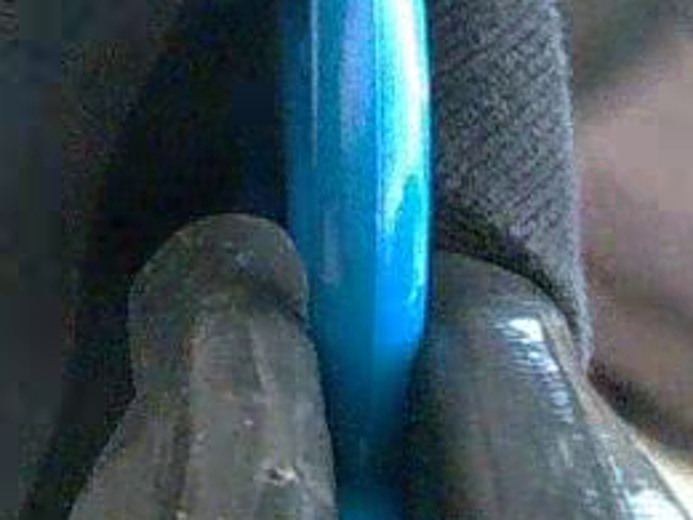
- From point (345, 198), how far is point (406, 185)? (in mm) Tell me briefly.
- 4 millimeters or so.
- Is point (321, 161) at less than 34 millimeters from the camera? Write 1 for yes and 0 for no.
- 0
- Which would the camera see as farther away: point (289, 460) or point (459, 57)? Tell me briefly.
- Point (459, 57) is farther.
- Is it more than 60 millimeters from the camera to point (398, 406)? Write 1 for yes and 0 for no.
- 1
